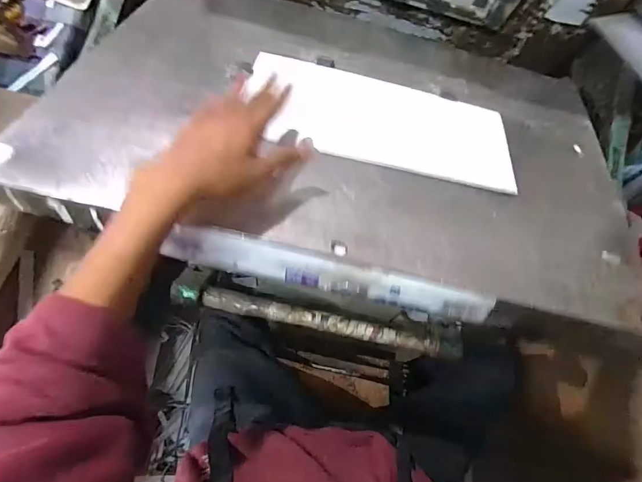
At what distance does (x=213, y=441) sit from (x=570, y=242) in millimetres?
487

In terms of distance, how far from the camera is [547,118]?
60.1cm

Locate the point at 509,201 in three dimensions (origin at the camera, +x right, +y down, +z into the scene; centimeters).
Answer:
(23.0, -4.7, 46.1)

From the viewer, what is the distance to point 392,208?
43.5cm

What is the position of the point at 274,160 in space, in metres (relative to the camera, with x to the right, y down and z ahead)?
(-0.044, -0.076, 0.394)

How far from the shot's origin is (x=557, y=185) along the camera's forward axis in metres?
0.496

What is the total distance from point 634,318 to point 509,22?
62.1cm

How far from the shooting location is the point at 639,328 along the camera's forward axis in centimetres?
37.5

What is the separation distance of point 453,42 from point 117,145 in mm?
715

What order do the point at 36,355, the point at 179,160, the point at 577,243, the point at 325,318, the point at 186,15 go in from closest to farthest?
the point at 36,355 < the point at 179,160 < the point at 577,243 < the point at 325,318 < the point at 186,15

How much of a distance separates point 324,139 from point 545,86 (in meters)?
0.465

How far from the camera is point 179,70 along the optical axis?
53.8 centimetres

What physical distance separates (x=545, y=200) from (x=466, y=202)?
11.7 centimetres

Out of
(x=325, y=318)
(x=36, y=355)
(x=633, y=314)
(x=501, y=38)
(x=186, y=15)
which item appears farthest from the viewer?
(x=501, y=38)

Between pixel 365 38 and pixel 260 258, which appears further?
pixel 365 38

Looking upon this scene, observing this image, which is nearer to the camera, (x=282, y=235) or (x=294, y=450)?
(x=282, y=235)

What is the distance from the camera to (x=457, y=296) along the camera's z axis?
1.279 ft

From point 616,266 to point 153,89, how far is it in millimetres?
581

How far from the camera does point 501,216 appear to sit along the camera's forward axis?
0.446m

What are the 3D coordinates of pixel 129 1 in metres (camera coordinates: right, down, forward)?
(-0.277, -0.347, 0.634)

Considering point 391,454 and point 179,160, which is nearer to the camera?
point 179,160

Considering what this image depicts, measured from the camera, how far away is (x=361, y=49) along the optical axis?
649 millimetres

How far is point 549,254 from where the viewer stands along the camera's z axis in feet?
1.390
